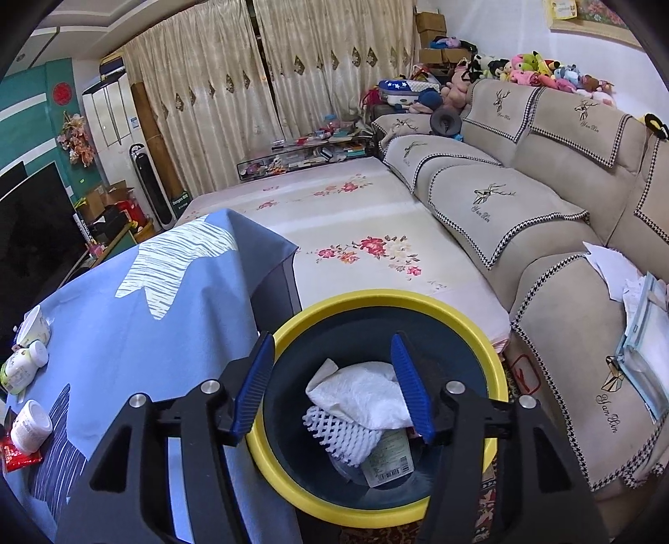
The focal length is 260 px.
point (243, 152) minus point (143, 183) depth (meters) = 0.58
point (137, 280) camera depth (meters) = 0.28
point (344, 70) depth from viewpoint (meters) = 1.90
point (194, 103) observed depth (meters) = 1.88
